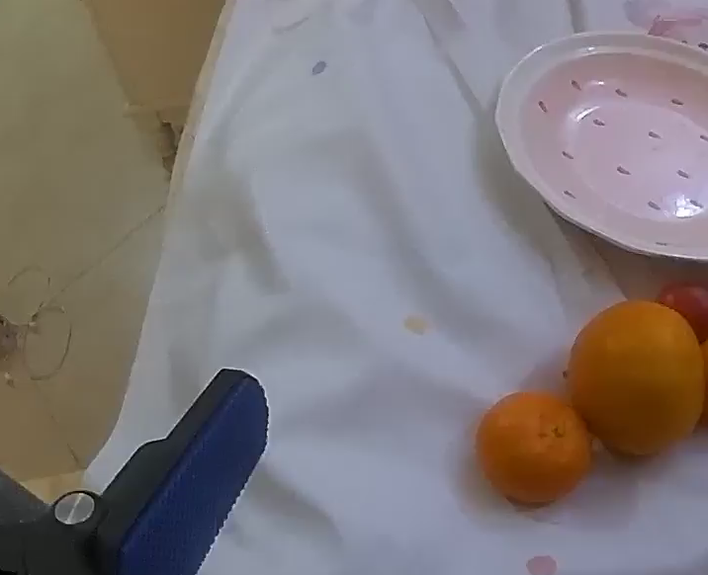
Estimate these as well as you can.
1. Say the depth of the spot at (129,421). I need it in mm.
303 mm.
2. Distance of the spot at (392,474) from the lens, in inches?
9.0 in.
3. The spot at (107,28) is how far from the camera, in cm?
88.3 cm.
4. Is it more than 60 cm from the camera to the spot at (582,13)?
No.
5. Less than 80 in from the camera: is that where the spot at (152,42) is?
Yes.
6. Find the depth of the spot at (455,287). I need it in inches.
11.1 in.
